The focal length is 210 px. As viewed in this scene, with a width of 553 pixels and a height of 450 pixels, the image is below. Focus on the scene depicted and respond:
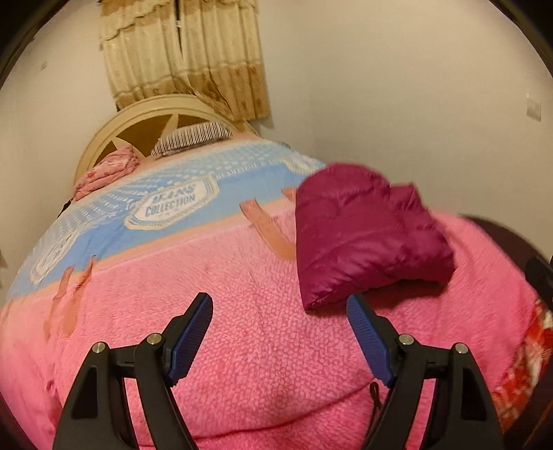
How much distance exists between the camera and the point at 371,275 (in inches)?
8.43

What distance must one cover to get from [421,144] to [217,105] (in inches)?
65.30

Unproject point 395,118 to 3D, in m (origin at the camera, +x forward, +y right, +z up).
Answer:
(1.057, 0.753, 0.773)

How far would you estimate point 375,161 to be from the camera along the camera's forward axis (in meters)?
1.414

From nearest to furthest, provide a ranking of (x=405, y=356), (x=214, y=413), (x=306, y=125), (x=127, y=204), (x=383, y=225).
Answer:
(x=405, y=356) → (x=214, y=413) → (x=383, y=225) → (x=127, y=204) → (x=306, y=125)

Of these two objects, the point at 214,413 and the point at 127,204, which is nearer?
the point at 214,413

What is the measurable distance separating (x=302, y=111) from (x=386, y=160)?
113.0 centimetres

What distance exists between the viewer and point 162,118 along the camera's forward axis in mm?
1458

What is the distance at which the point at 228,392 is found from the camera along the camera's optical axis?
0.609 feet

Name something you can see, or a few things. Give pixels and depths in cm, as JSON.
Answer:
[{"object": "magenta puffer jacket", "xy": [366, 235], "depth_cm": 24.3}, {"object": "striped pillow", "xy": [194, 136], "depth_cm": 141.9}, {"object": "pink pillow", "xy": [106, 169], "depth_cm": 113.3}]

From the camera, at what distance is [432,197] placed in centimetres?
103.3

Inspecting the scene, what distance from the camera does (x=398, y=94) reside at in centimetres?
93.5

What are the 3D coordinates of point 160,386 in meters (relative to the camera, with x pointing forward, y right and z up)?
(0.047, -0.037, -0.046)

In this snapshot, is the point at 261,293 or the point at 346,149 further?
the point at 346,149

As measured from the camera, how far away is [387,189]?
348mm

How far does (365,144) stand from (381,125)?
238 mm

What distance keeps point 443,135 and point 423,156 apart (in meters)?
0.214

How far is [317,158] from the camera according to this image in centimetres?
218.1
